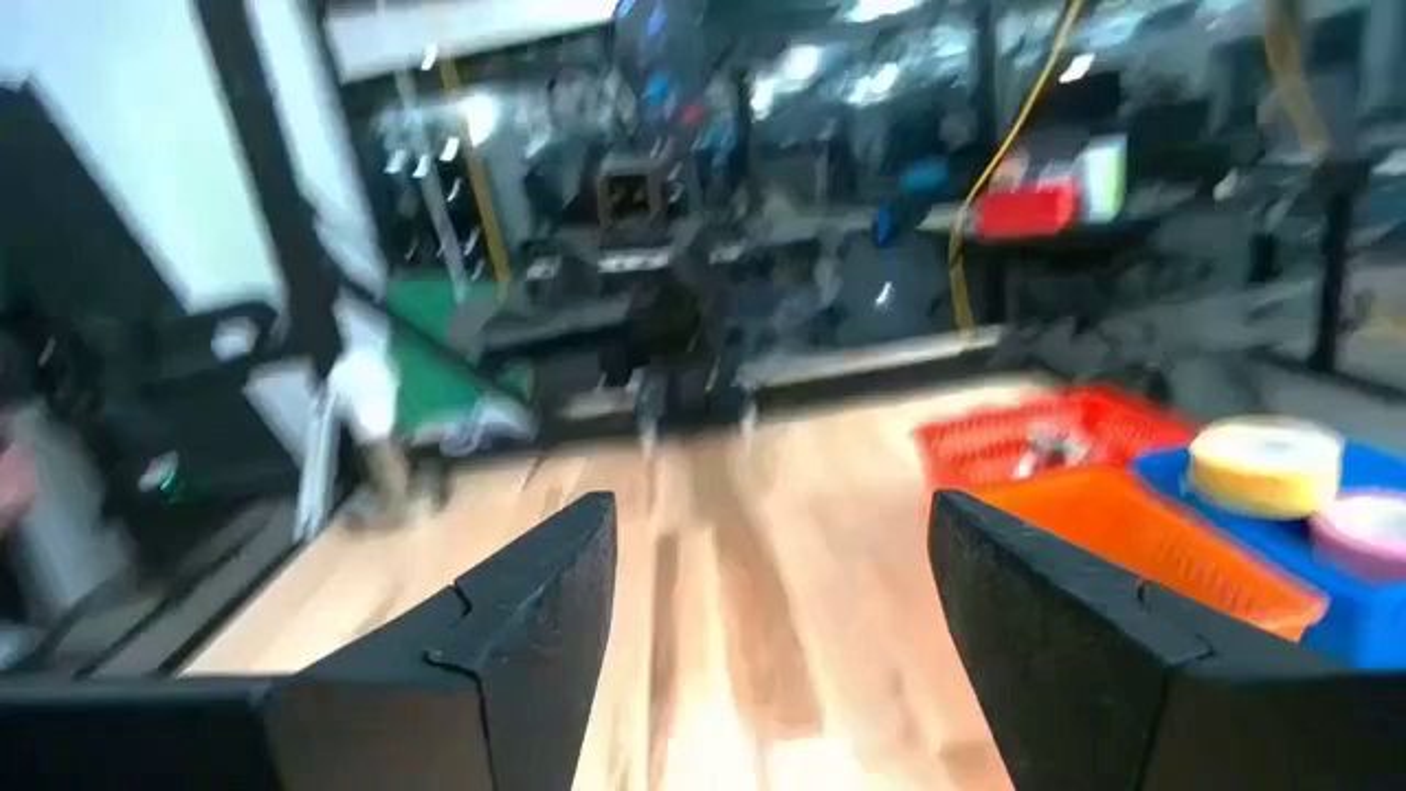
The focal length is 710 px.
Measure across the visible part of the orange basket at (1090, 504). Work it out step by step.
Physical size ≈ 15.5 cm
Edge pixels: (1035, 477), (1323, 613)
Size in the image = √((1323 − 1035)² + (613 − 477)²) = 318 px
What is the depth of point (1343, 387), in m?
2.689
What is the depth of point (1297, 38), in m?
3.200
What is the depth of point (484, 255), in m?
3.354
